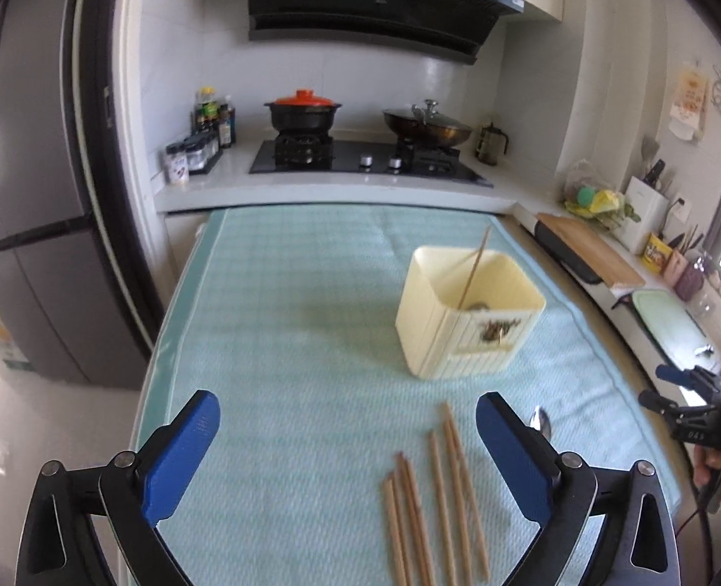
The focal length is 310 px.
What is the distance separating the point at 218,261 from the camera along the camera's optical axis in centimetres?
53.3

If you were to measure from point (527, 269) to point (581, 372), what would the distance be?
29.5cm

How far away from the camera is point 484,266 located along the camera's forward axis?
16.82 inches

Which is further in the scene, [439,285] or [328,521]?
[439,285]

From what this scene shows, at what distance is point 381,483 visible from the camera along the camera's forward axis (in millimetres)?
276

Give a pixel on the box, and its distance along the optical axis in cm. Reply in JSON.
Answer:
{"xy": [468, 315], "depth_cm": 31.0}

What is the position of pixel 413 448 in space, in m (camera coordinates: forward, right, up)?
(0.311, 0.061, -0.173)

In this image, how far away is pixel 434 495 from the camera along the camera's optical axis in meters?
0.267

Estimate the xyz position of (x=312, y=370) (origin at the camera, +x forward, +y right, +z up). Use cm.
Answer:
(38.0, -6.1, -9.8)

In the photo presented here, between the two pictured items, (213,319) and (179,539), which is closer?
(179,539)

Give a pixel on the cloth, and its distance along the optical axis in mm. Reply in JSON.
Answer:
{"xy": [299, 325], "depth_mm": 436}

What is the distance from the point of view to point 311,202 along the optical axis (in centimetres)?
73.9

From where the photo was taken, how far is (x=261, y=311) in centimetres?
44.9

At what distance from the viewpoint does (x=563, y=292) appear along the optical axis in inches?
23.45

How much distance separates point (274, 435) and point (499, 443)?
0.279 metres

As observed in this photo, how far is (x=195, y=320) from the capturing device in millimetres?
415

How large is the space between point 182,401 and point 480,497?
14.38 inches

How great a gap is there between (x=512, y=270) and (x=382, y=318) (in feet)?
0.682

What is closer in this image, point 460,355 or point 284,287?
point 460,355
